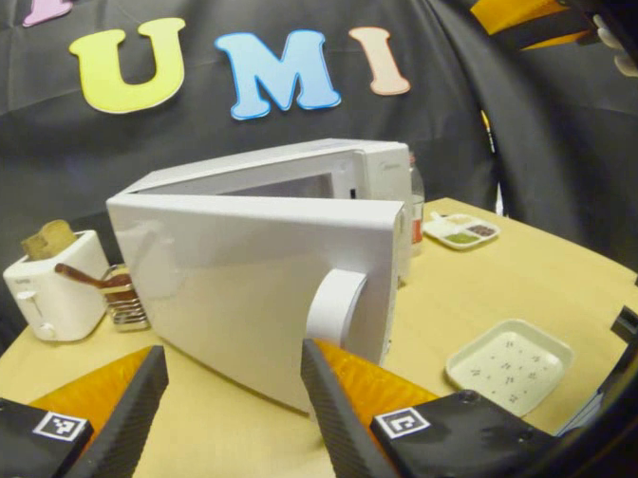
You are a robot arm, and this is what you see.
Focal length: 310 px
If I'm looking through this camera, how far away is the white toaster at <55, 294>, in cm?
36.2cm
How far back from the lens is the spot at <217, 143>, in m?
0.808m
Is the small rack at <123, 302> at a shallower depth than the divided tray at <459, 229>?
Yes
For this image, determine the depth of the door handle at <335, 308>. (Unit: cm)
16.7cm
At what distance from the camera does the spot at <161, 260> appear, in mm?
306mm
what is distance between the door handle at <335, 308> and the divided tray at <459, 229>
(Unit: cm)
69.6cm
